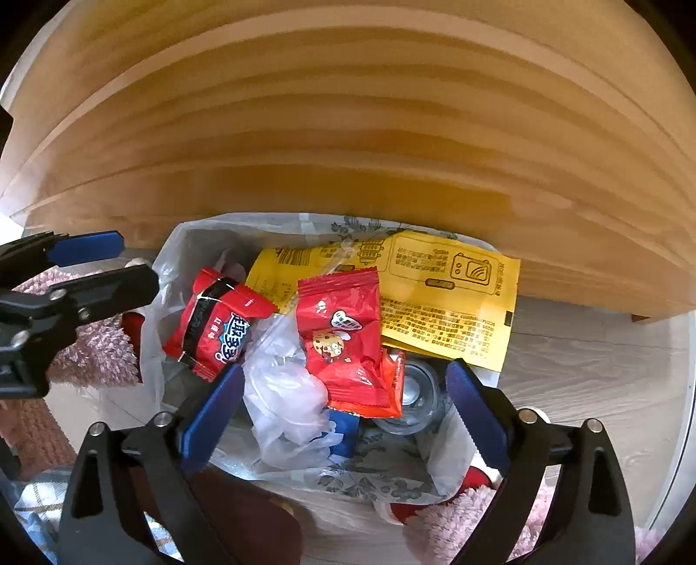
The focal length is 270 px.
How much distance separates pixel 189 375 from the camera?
0.20 metres

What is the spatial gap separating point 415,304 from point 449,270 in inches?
1.17

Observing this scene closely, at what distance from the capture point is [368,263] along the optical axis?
174 millimetres

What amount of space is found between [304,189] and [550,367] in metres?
0.40

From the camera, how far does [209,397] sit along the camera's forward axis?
8.1 centimetres

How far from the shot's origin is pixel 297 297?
18.8 centimetres

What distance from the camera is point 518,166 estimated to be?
0.337 feet

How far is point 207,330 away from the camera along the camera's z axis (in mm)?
183

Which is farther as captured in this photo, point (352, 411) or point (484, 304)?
point (352, 411)

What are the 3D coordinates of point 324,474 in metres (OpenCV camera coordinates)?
(-0.014, 0.126, 0.148)

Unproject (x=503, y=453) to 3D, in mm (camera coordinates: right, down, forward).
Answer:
(48, 50, 59)

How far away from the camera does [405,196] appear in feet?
0.49

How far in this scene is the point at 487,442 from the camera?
0.07 meters

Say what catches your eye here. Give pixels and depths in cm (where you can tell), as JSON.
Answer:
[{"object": "yellow wrapper", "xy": [444, 296], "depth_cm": 15.1}, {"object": "glass jar", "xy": [413, 391]}, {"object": "black band", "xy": [196, 323]}, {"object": "wooden panel", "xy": [348, 131], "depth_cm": 10.9}, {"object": "clear plastic bag", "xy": [152, 348]}, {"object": "red cookie wrapper", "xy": [344, 343], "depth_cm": 16.7}]

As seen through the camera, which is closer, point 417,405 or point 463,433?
point 463,433

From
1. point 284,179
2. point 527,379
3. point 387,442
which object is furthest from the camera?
point 527,379

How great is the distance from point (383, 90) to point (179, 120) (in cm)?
10.7

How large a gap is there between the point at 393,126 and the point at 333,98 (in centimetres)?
2.9
